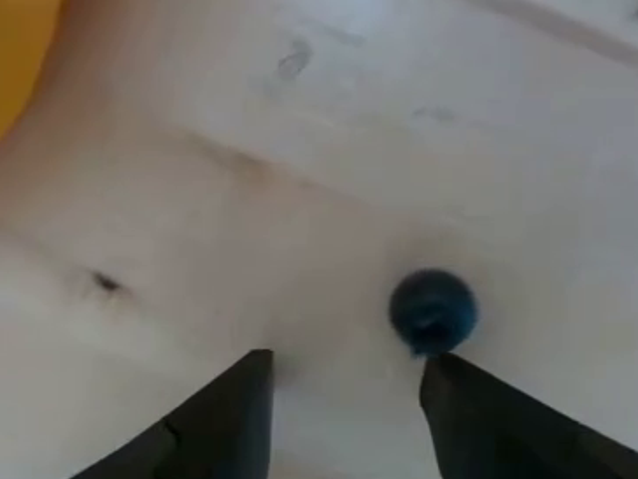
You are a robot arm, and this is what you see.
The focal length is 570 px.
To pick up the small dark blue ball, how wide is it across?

1.5 centimetres

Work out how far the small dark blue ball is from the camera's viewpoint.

9.9 centimetres

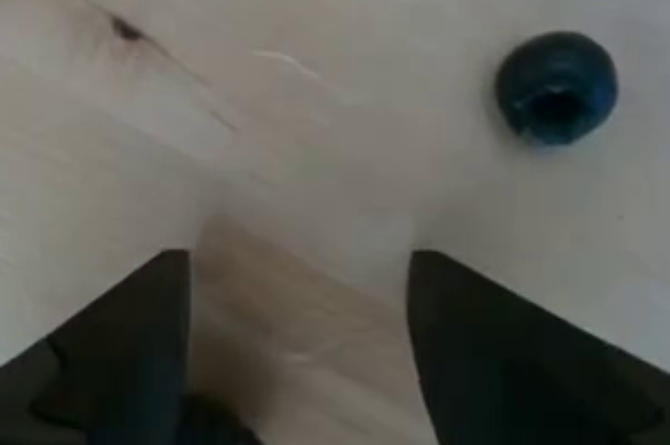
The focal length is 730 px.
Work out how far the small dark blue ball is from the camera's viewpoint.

9.7 centimetres

